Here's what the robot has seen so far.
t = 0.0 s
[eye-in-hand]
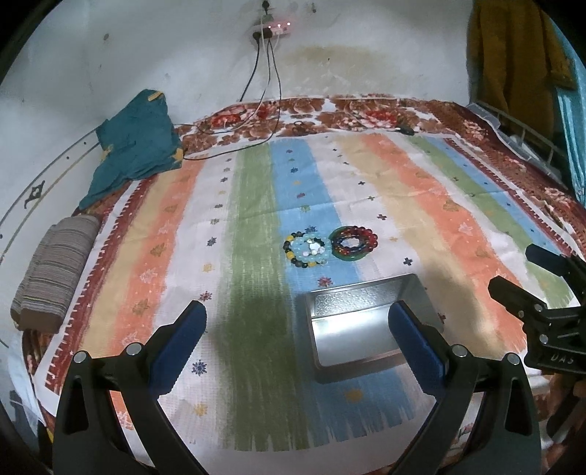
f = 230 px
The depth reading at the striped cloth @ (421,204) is 440 mm.
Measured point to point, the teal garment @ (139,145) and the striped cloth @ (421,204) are 948 mm apart.
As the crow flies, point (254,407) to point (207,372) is 77 mm.
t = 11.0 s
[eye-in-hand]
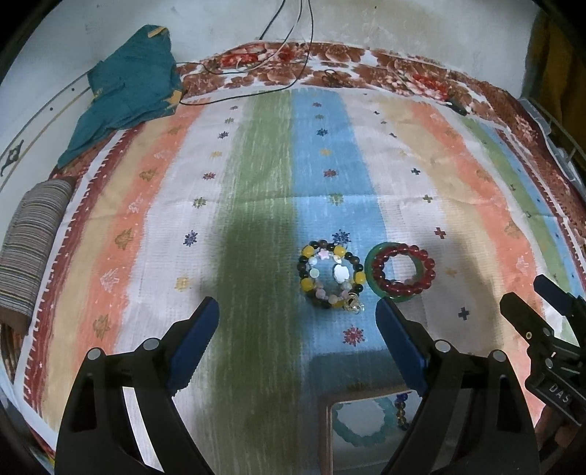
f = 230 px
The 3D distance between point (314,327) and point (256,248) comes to 112 mm.
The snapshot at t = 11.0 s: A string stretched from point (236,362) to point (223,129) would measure 413 mm.
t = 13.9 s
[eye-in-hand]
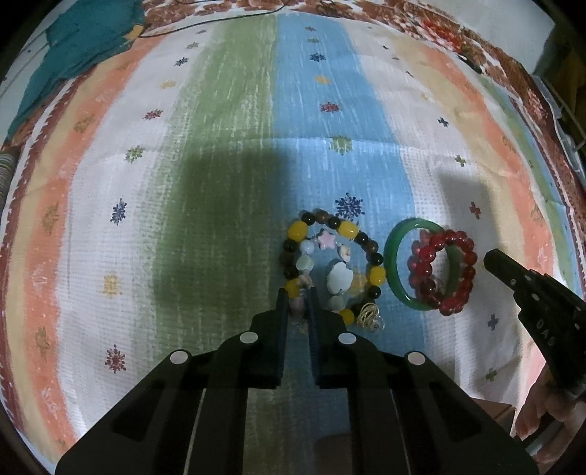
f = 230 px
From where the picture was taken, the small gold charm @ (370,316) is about 143 mm away.
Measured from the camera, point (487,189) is 187 mm away.
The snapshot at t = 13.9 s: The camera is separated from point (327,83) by 209 mm.
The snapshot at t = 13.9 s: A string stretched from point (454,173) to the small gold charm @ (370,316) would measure 173 mm.
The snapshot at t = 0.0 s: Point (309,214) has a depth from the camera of 446 mm.
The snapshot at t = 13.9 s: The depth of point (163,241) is 141 mm.
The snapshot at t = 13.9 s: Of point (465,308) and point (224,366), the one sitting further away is point (465,308).
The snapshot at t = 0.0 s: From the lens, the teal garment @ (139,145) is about 652 mm away.
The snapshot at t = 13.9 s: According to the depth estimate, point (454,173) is 186 mm from the camera.
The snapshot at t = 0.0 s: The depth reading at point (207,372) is 235 mm.
